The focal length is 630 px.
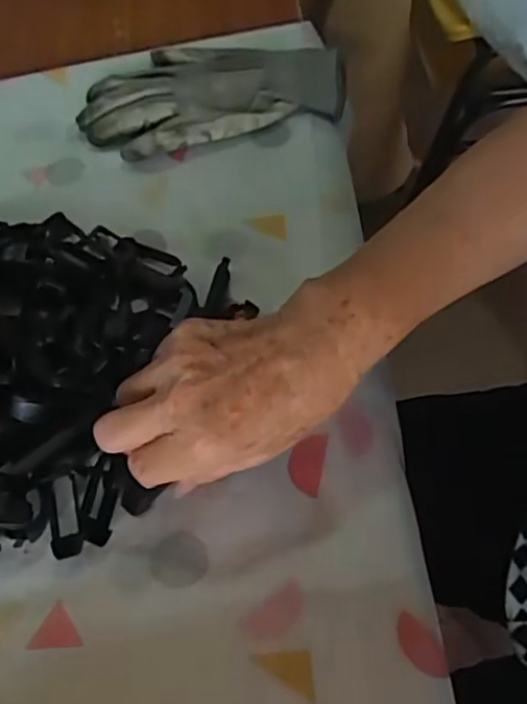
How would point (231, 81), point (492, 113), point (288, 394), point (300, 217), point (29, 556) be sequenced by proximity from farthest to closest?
point (492, 113) > point (231, 81) > point (300, 217) > point (29, 556) > point (288, 394)

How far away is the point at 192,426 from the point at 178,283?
0.153 m

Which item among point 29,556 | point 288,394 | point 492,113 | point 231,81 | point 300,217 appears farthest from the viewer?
point 492,113

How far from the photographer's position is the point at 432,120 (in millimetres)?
1186

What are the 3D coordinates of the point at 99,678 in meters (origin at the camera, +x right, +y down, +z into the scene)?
(-0.085, 0.168, 0.312)

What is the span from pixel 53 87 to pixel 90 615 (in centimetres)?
43.2

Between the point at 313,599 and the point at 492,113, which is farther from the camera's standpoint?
the point at 492,113

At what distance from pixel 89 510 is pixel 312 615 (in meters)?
0.137

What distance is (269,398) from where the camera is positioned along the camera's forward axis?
307 mm

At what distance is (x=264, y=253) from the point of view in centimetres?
45.7

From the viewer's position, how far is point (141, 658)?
0.317m

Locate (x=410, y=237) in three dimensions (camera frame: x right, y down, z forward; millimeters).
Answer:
(73, -57, 331)

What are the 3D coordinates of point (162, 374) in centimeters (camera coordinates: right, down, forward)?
(-5.2, 1.2, 32.0)

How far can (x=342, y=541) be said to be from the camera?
0.345 m

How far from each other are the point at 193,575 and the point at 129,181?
0.301m

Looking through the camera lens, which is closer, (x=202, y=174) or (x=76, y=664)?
(x=76, y=664)

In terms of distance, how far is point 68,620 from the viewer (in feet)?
1.068

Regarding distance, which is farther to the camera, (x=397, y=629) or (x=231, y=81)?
(x=231, y=81)

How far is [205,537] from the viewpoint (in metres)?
0.346

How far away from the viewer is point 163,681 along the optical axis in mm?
312

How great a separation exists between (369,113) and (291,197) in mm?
678

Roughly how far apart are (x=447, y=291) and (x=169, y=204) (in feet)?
0.741

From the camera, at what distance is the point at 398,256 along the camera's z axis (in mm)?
327
